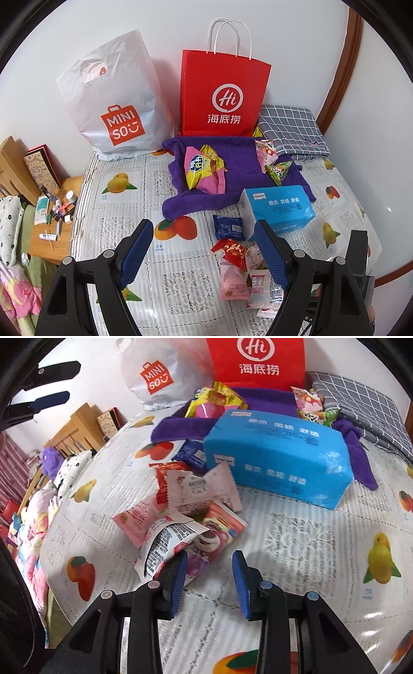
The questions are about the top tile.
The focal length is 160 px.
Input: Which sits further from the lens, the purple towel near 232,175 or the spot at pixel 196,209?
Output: the purple towel near 232,175
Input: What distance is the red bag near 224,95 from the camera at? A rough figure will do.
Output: approx. 36 centimeters
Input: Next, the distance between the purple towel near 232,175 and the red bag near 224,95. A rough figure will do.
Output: approx. 21 centimeters
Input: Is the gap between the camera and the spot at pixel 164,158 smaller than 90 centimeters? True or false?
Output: true
